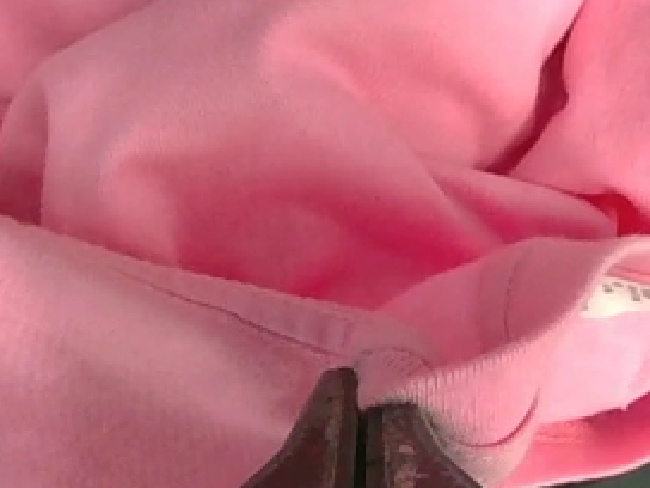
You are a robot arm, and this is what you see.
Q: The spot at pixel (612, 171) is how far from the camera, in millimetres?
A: 203 mm
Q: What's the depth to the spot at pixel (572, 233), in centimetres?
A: 19.9 cm
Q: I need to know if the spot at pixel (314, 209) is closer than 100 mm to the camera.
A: no
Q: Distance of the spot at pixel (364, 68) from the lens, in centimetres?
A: 18.9 cm
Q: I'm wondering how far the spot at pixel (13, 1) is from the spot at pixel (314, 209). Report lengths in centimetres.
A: 9.0 cm
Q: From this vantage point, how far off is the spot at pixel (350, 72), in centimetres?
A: 18.7 cm
